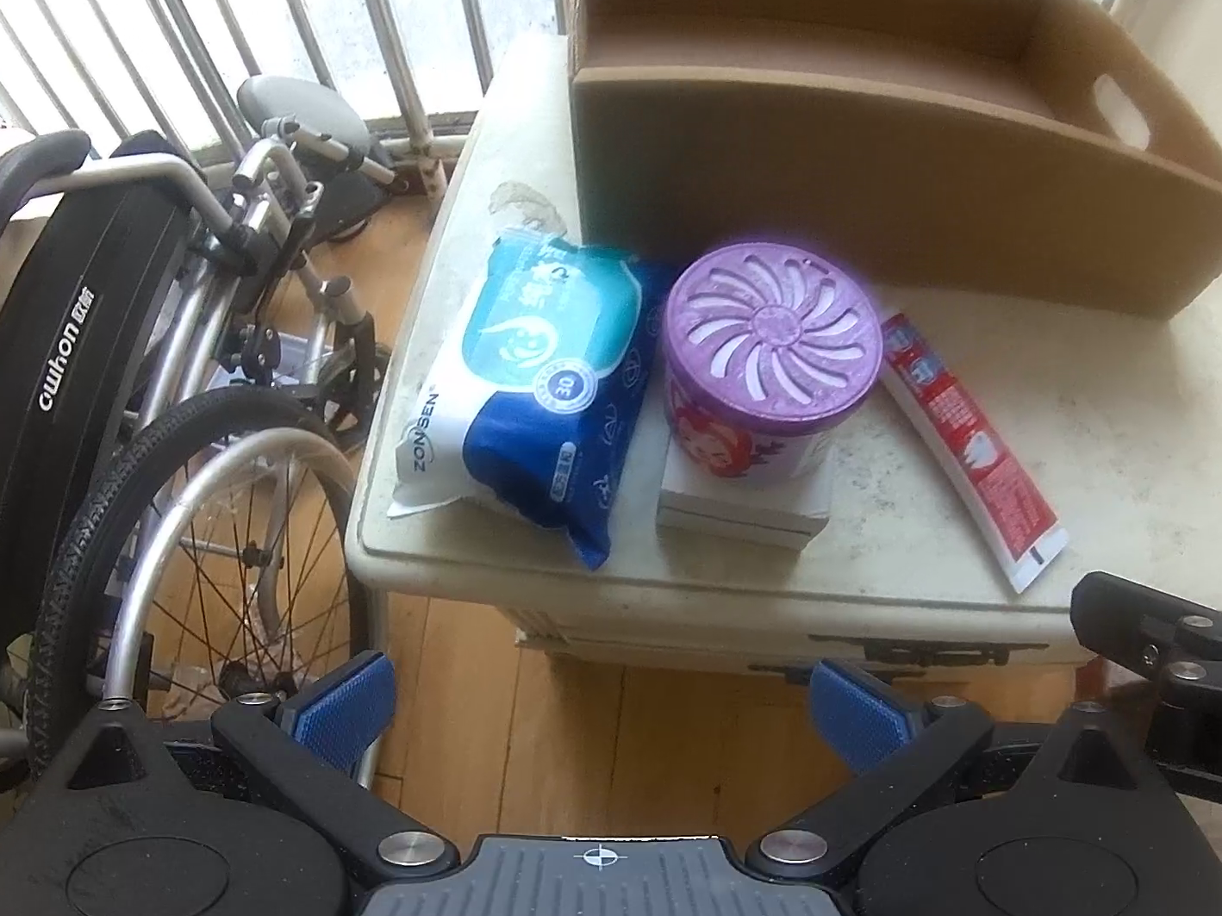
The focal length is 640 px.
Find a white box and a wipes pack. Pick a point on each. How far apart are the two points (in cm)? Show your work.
White box: at (790, 512), depth ≈ 20.3 cm
Wipes pack: at (532, 395), depth ≈ 19.3 cm
Difference across the image ≈ 9.0 cm
Depth difference = 20.3 - 19.3 = 1.0 cm
Total distance = sqrt(difference across the image^2 + depth difference^2) = sqrt(9.0^2 + 1.0^2) = 9.1 cm
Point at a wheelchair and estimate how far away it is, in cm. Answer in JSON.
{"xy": [96, 352], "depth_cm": 29.3}
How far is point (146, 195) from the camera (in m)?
0.307
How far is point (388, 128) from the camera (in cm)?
78.0
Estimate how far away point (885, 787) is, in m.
0.072
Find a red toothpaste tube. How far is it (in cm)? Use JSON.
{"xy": [1006, 504], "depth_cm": 22.0}
